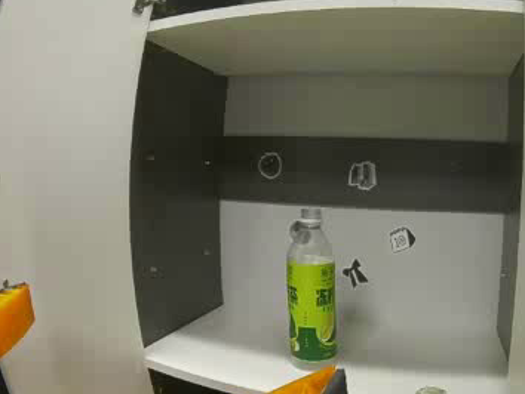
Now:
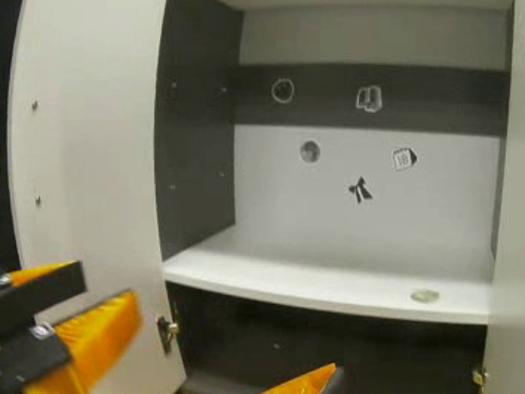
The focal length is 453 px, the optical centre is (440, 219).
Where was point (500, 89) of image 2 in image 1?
[507, 159]
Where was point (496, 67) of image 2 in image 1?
[498, 138]
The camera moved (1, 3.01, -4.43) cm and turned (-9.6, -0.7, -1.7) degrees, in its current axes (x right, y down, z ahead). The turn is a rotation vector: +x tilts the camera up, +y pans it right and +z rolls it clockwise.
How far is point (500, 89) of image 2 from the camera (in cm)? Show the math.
Match in image 1: (507, 159)
Lens distortion: too large to triangulate
Depth by eye ~ 69.2 cm
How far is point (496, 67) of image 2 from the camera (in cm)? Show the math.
Match in image 1: (498, 138)
Lens distortion: too large to triangulate
Depth by eye ~ 68.1 cm
